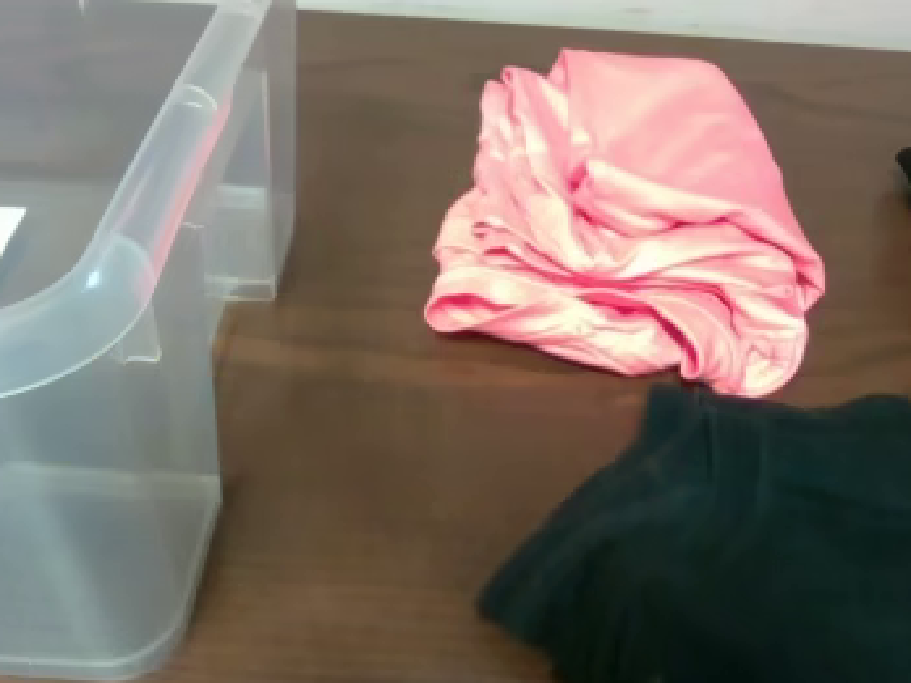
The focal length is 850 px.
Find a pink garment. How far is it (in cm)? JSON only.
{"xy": [624, 252], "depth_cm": 32.2}
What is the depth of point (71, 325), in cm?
13.1
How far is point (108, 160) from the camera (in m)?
0.38
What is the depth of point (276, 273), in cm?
35.2
